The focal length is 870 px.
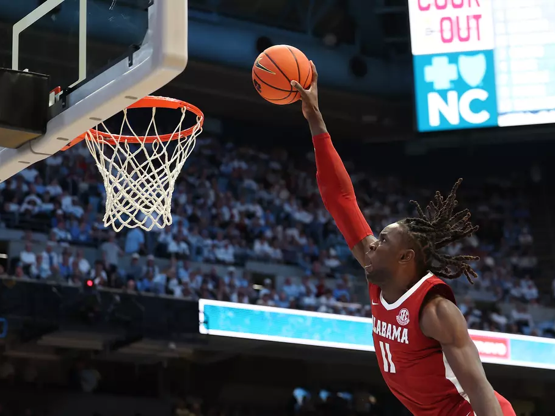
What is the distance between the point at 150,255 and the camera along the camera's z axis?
39.6 ft

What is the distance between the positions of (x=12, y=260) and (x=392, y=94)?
9771mm

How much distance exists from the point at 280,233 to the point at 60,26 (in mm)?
10894

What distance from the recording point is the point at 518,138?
697 inches

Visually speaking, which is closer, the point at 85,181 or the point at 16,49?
the point at 16,49

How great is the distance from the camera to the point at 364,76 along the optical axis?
17760 millimetres

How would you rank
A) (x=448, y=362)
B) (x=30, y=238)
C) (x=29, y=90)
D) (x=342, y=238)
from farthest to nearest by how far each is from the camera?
(x=342, y=238)
(x=30, y=238)
(x=29, y=90)
(x=448, y=362)

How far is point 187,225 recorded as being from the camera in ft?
44.2

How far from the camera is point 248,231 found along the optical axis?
1449 centimetres

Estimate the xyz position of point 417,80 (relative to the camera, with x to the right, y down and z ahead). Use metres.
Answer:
(2.43, -2.21, 15.14)

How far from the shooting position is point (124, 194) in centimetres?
597

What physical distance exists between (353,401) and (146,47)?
11.3 meters

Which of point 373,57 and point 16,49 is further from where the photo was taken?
point 373,57

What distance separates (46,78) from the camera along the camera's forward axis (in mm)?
4099

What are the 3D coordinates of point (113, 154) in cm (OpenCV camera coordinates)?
(-118, -38, 626)

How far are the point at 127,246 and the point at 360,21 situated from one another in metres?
7.95

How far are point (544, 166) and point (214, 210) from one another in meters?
8.48

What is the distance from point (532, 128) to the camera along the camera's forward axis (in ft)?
56.0

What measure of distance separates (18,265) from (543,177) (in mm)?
12496

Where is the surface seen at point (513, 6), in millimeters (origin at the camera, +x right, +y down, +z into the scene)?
(4112, -3521, 15211)

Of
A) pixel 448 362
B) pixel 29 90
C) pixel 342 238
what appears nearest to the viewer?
pixel 448 362

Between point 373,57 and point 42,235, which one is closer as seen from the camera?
point 42,235

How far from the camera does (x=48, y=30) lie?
14.0ft
